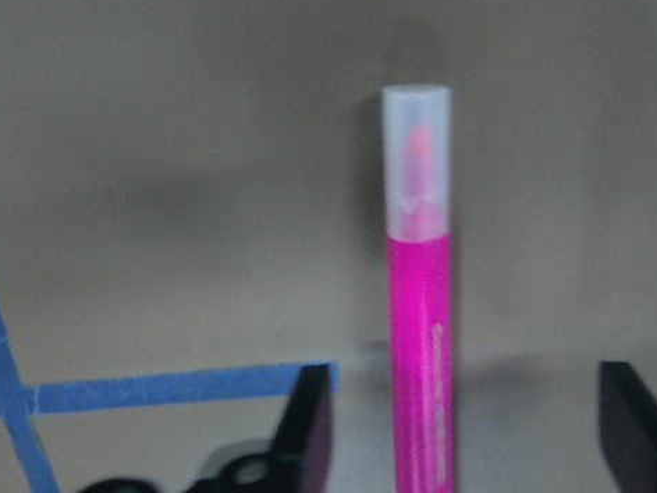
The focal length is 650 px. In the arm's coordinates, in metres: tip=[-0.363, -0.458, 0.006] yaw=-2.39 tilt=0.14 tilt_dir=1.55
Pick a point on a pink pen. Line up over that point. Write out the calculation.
Pink pen: pixel (416, 109)
Going straight down, the gripper lands at: (464, 358)
Error right in the picture ~ -0.011 m
Error up in the picture ~ 0.070 m
Picture right, in the arm's axes = (cos(yaw), sin(yaw)) = (cos(-2.39), sin(-2.39)) = (-0.731, -0.683)
Picture up, in the arm's axes = (-sin(yaw), cos(yaw)) = (0.683, -0.731)
Move = error right * picture right + error up * picture up = -0.011 * (-0.731, -0.683) + 0.070 * (0.683, -0.731) = (0.056, -0.044) m
New position = tip + move = (-0.363, -0.458) + (0.056, -0.044) = (-0.307, -0.502) m
Distance to move = sqrt(0.056**2 + (-0.044)**2) = 0.071 m
Lined up already (within 0.02 m)? 0.071 >= 0.02, so no
